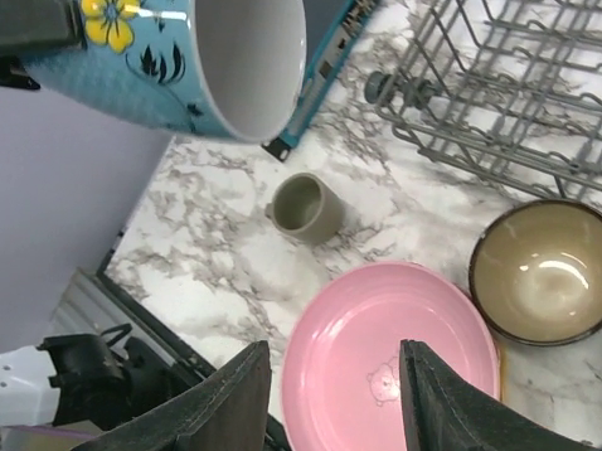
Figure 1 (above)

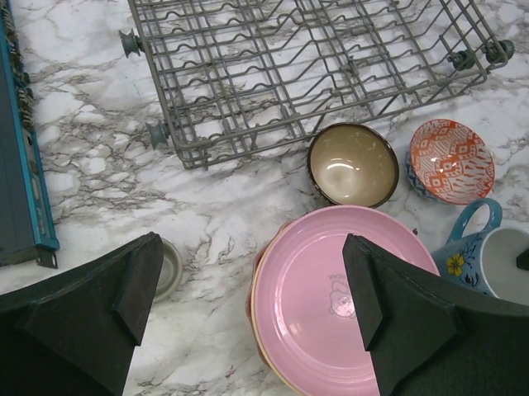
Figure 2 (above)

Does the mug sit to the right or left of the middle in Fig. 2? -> right
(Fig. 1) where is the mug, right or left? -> left
